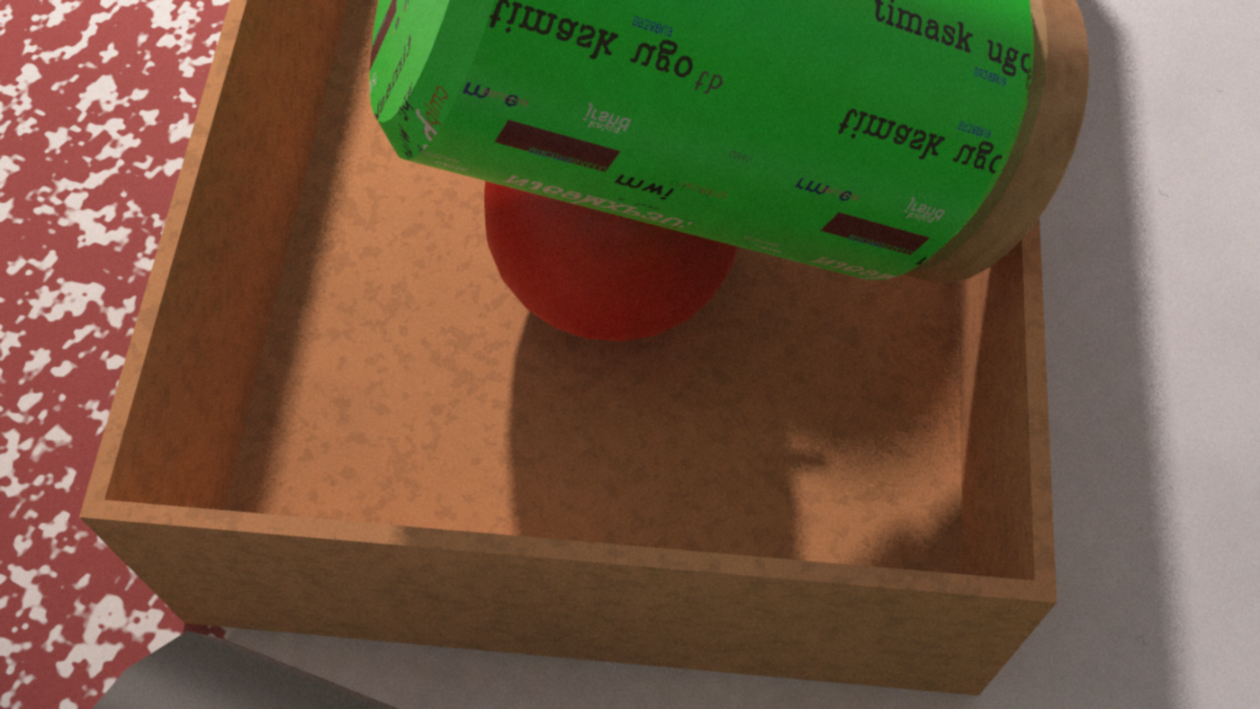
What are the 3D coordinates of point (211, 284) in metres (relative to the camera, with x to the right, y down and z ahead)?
(-0.103, -0.017, 0.347)

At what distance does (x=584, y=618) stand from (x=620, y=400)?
0.08 metres

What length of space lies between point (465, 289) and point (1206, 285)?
0.21 m

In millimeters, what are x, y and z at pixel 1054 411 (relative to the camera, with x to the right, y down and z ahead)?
(115, 16, 384)

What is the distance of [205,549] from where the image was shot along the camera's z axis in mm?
304

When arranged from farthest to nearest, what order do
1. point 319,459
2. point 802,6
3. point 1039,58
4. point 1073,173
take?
1. point 1073,173
2. point 319,459
3. point 1039,58
4. point 802,6

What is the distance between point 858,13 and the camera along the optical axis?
26.6cm

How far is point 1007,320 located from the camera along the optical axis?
32.9 cm

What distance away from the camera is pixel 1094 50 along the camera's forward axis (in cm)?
44.1

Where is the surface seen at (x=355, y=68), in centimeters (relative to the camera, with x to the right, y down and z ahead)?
(-8.5, -8.8, 43.7)

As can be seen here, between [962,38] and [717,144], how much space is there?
54 mm

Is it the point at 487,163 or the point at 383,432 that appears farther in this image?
the point at 383,432

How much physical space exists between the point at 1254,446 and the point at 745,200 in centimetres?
18.3

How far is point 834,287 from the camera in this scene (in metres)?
0.40

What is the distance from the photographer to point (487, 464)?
14.76 inches

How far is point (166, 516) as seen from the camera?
292 millimetres

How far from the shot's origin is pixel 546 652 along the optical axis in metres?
0.35

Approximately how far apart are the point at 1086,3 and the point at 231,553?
31.4 cm

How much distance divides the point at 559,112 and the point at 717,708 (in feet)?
0.54

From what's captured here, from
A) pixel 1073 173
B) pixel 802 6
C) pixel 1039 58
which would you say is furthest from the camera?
pixel 1073 173

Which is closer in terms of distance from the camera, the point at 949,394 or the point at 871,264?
the point at 871,264

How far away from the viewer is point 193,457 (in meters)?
0.34

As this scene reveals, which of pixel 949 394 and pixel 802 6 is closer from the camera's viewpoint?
pixel 802 6
